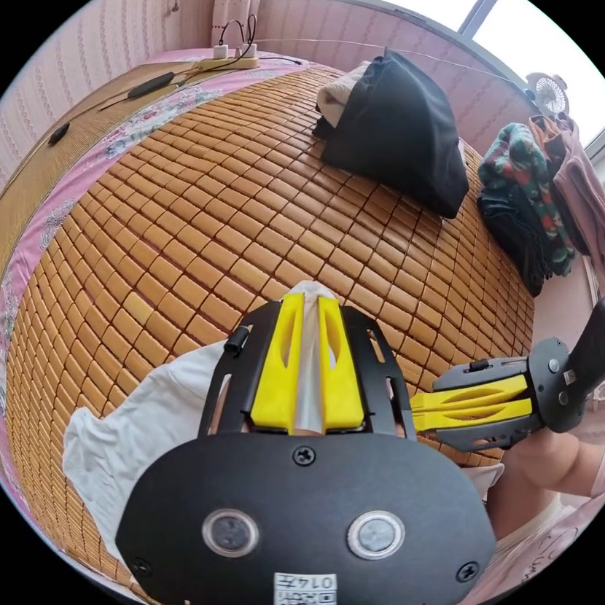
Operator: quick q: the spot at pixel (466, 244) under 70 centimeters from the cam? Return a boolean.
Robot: true
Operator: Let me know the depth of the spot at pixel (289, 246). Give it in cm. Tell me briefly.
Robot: Close to 22.5 centimeters.
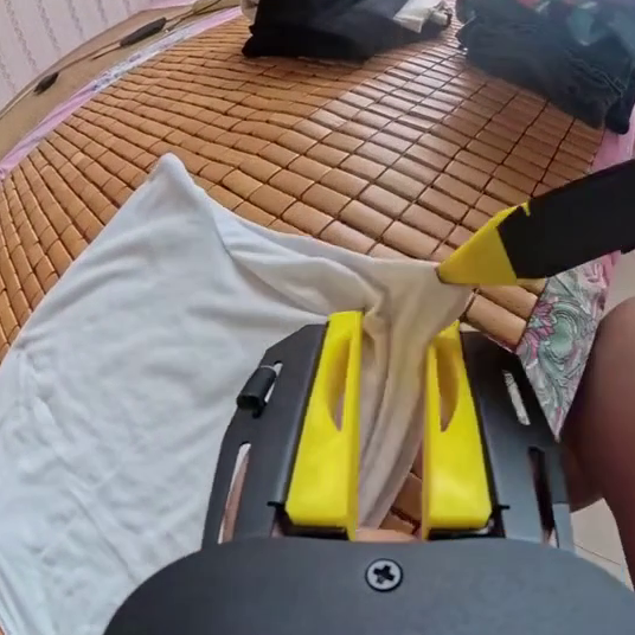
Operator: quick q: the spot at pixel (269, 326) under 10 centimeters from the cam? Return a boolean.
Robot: false
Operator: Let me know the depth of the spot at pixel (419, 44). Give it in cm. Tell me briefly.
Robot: Close to 42.8 centimeters.
